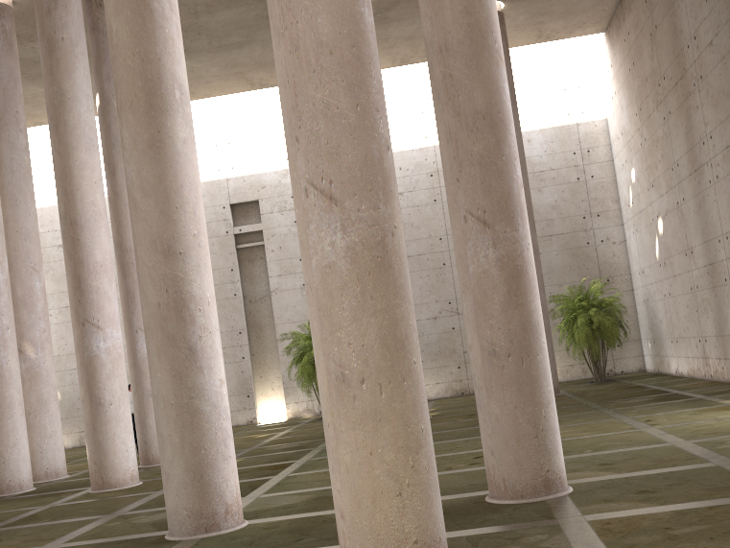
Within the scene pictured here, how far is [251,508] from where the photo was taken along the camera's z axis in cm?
1022

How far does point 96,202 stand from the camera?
49.0ft

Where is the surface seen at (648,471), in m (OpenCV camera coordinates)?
(3.01, 2.09, 8.87)

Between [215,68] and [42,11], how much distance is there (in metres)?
9.98

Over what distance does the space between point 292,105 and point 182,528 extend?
4.79m

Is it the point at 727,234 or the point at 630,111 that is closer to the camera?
the point at 727,234

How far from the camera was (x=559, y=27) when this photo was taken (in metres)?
25.3

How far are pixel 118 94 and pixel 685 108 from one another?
13.9m

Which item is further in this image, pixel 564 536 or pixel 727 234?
pixel 727 234

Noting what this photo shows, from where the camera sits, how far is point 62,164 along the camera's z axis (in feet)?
48.8

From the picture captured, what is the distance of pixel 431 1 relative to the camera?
8805 millimetres

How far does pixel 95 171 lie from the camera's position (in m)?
15.1

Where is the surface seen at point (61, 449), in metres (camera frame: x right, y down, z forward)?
(-6.42, 3.72, 18.06)

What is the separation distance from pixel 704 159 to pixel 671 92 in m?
2.52

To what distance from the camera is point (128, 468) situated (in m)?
14.5

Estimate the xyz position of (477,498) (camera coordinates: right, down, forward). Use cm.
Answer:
(117, 233, 872)

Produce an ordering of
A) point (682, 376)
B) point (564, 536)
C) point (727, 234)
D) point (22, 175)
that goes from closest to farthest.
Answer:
point (564, 536) < point (727, 234) < point (22, 175) < point (682, 376)

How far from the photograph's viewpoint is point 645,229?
24.3m

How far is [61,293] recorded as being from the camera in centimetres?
2904

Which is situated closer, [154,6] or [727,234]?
[154,6]

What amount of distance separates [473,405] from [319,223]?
17107mm

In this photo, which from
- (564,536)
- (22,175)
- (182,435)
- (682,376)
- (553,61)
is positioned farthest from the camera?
(553,61)

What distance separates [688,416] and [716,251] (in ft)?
19.9
